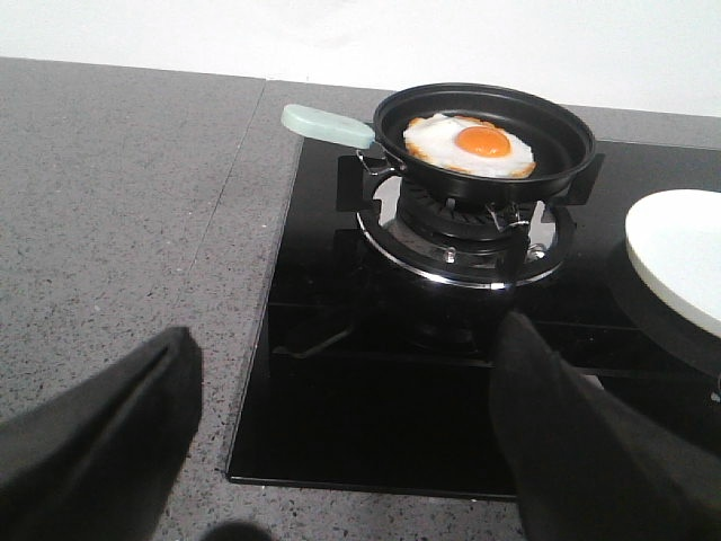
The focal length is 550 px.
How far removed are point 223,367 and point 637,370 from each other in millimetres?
260

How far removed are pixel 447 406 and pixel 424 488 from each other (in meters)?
0.053

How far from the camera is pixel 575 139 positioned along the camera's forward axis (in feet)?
1.401

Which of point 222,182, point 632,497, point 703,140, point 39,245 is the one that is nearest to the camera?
point 632,497

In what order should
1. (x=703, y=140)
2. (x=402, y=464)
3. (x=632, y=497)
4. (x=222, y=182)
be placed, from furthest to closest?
(x=703, y=140)
(x=222, y=182)
(x=402, y=464)
(x=632, y=497)

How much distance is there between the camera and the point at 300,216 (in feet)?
1.509

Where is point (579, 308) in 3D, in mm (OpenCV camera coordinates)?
(156, 45, 396)

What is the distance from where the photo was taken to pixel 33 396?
314mm

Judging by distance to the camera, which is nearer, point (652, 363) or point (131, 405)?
point (131, 405)

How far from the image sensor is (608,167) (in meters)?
0.566

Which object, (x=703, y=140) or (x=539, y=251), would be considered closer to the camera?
(x=539, y=251)

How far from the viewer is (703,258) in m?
0.441

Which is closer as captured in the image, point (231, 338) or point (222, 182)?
point (231, 338)

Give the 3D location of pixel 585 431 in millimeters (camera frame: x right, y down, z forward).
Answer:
(33, 28, 83)

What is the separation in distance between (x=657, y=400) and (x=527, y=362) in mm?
287

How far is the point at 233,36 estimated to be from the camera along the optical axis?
658 millimetres

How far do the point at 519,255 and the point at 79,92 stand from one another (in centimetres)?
51.5

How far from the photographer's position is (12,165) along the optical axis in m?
0.496

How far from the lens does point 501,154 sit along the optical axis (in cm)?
41.6

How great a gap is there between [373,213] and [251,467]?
219 millimetres

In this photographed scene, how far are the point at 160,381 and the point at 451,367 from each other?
275 mm

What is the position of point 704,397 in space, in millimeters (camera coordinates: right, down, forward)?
(210, 93, 341)

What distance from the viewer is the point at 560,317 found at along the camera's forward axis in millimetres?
388
